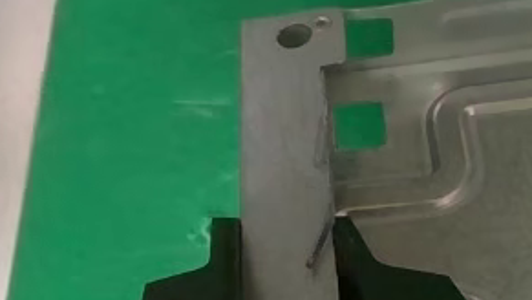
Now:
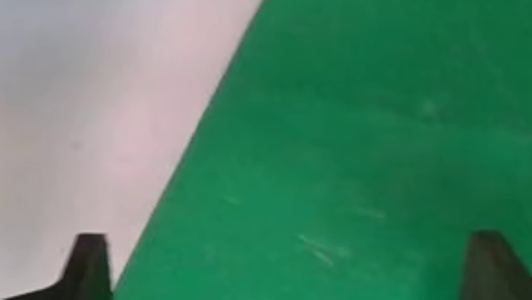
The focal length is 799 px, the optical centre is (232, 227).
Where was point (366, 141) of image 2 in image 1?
out of view
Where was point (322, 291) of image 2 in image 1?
[208, 144]
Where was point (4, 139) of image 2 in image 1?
out of view
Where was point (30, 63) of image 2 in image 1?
out of view
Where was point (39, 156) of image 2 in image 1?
out of view
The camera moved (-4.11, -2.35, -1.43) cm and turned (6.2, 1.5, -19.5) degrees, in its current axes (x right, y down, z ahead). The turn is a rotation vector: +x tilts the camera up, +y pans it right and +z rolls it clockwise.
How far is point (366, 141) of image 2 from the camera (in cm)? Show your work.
Match in image 1: out of view, so can't triangulate
Estimated depth ≈ 30.7 cm
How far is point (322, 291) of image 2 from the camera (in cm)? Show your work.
Match in image 1: (208, 144)
Lens distortion: small
Without the rotation = (208, 144) rotated by (-6.2, -1.5, 19.5) degrees = (202, 222)
Disparity in x = 202 - 322 = -120 px
Pixels from centre = 202 - 232 = -30 px
Depth = (focal length * move right - pixels from centre * move ahead) / disparity = (799 * (-4.11) - (-30) * (-1.43)) / (-120) = (-3283.89 - 42.9) / (-120) = -3326.79 / (-120) = 27.7 cm
